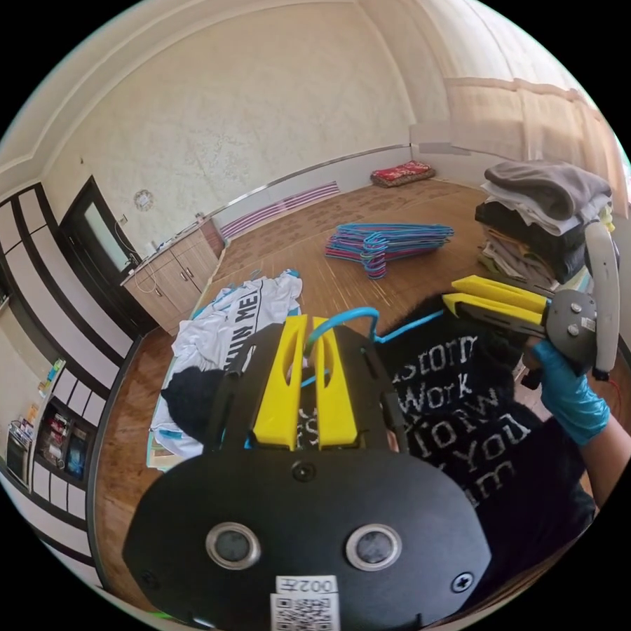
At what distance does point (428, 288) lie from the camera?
517 mm

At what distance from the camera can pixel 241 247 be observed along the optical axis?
4.994 feet

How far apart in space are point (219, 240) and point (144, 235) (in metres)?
0.976

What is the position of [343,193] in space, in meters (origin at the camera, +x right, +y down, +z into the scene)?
(0.292, -1.241, 1.779)

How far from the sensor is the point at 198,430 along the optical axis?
0.376m

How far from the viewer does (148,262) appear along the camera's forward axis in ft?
4.641

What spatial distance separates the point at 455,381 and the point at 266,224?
6.483 ft

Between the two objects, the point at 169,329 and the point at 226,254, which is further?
the point at 169,329

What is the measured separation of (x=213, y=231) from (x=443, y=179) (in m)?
2.214

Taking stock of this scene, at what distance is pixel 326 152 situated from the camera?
153.1 centimetres

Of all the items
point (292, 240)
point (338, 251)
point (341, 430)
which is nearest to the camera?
point (341, 430)

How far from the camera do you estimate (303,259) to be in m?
0.911

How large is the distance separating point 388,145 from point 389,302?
2081 mm

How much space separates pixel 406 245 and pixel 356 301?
0.871 ft

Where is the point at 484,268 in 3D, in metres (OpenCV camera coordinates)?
(0.551, -0.153, 0.493)

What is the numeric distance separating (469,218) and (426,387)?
0.935 metres

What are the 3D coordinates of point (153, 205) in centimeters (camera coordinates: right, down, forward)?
(-168.4, -114.2, 144.0)

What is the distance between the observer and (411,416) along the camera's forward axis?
0.868ft

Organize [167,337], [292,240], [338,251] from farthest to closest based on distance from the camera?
[167,337], [292,240], [338,251]

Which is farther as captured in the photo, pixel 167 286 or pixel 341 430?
pixel 167 286

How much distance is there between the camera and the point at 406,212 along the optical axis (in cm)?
98.9

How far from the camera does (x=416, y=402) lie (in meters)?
0.306

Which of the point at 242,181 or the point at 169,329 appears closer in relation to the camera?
the point at 242,181
